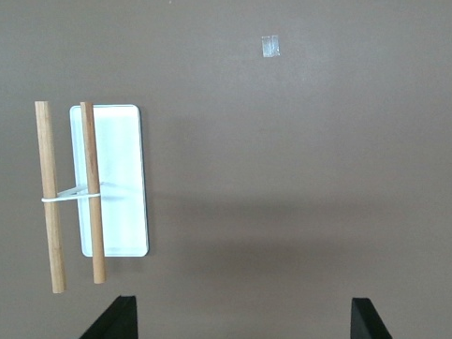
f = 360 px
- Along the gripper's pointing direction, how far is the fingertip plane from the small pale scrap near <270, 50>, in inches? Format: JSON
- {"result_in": 15.4}
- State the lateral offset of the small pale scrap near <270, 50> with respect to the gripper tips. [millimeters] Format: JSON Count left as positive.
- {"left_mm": -13}
